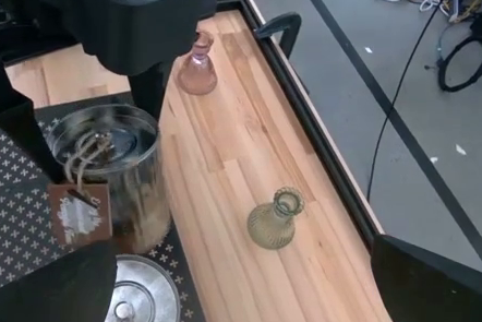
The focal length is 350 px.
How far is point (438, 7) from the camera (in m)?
2.169
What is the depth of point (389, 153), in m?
1.672
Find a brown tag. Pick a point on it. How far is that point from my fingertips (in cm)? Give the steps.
Where the fingertips would meet: pixel (248, 249), depth ≈ 10.9 cm
Brown tag: pixel (82, 225), depth ≈ 22.7 cm
Ahead = object depth − fingertip depth = 22.7 − 10.9 = 11.8 cm
Right of the fingertips ≈ -9.6 cm
Down from the fingertips ≈ 0.5 cm
Straight-line distance = √(ahead² + right² + down²) = √(11.8² + (-9.6)² + 0.5²) = 15.2 cm
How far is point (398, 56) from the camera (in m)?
1.982
